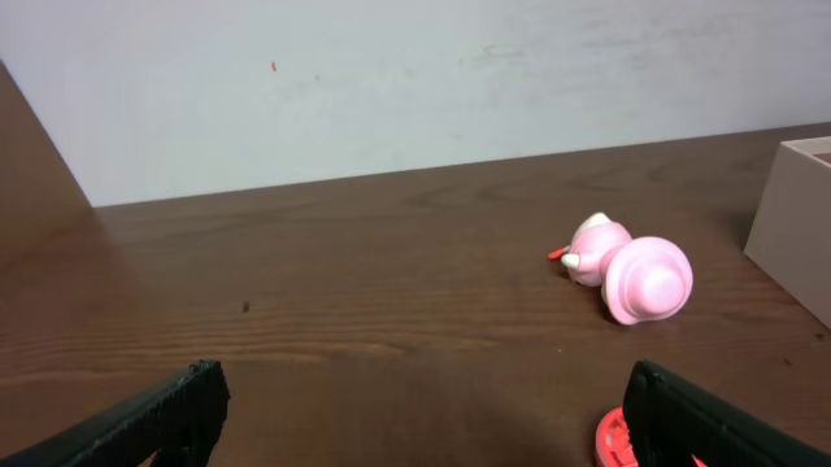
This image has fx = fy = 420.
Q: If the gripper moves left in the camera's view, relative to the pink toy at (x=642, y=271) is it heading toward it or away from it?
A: Away from it
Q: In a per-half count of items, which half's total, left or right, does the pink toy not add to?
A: Left
